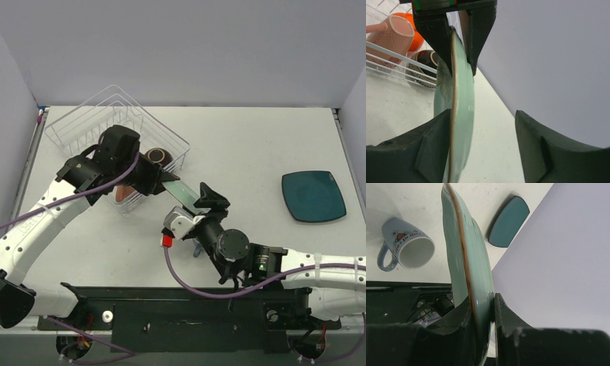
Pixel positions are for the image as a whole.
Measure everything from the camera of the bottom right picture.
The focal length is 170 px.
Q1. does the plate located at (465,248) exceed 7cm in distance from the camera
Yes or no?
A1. yes

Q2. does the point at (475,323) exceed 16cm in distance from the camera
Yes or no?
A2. no

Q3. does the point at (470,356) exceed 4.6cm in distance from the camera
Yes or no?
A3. yes

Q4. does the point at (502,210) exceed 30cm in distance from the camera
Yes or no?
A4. yes

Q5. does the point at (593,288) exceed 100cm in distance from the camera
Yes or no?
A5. no

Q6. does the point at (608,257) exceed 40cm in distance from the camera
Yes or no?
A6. yes

